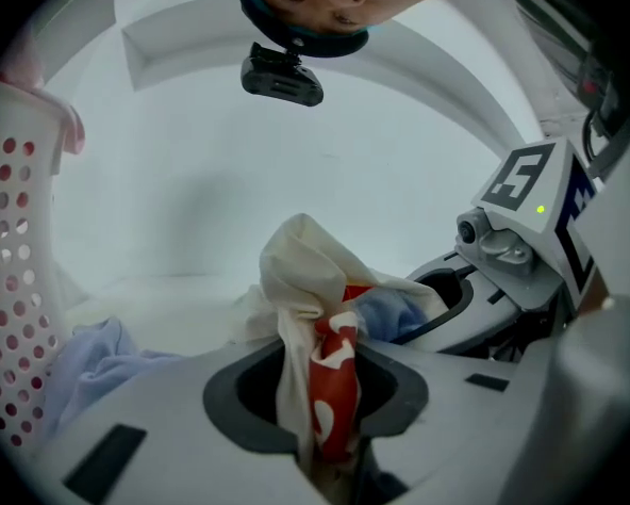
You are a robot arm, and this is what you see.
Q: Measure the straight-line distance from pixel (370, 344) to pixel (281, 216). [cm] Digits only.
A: 31.5
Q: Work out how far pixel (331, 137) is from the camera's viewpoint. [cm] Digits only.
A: 34.6
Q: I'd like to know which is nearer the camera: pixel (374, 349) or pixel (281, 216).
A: pixel (374, 349)
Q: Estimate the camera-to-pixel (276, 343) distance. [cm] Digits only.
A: 8.6
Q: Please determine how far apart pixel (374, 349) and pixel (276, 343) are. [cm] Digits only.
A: 5.6
